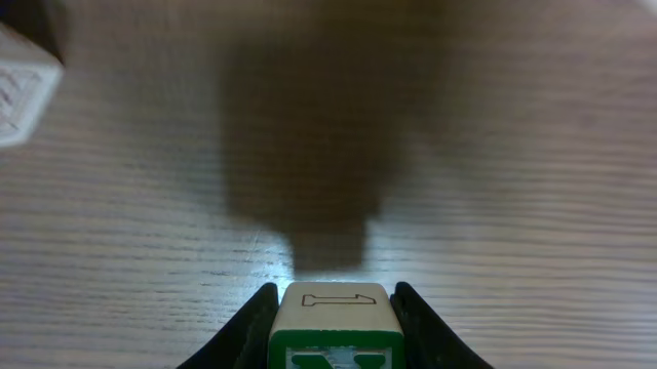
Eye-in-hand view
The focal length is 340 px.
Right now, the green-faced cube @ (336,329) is 23 mm from the gripper tips.
